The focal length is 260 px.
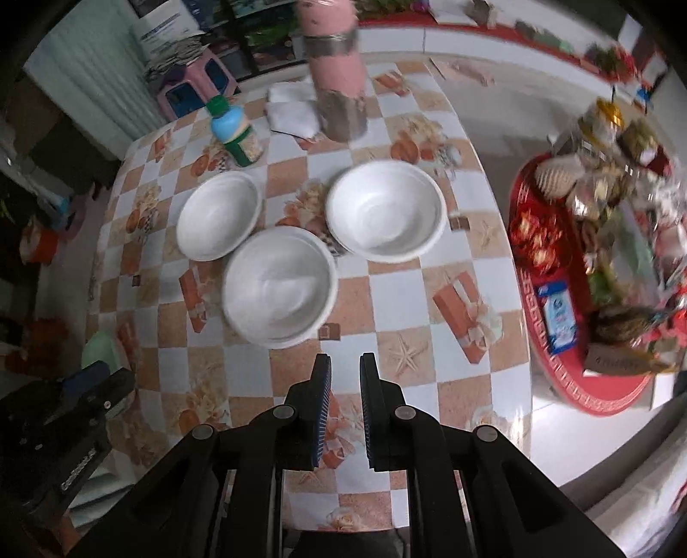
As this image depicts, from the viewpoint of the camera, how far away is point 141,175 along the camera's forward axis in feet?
1.317

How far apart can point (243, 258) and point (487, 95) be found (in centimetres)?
157.0

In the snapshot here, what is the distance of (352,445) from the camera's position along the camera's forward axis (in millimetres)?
267

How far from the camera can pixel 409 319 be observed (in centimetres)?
28.9

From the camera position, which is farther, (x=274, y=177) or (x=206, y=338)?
(x=274, y=177)

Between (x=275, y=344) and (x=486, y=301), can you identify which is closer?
(x=275, y=344)

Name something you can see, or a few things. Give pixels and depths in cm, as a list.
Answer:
- red tray [554,378]: 41.6 cm

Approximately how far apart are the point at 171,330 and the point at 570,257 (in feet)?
2.480

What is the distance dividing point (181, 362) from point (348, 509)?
0.965ft

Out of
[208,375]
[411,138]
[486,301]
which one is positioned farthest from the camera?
[411,138]

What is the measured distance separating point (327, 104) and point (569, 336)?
2.047ft

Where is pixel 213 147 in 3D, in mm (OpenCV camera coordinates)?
(-242, -267, 387)

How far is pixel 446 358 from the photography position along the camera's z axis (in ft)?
0.898

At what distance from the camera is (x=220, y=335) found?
31.1 cm

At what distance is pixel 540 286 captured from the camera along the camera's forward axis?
0.452 m

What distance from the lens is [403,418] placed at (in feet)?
0.243

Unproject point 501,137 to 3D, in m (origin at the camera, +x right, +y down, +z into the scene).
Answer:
(0.744, -0.745, 0.946)

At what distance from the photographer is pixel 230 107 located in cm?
26.5
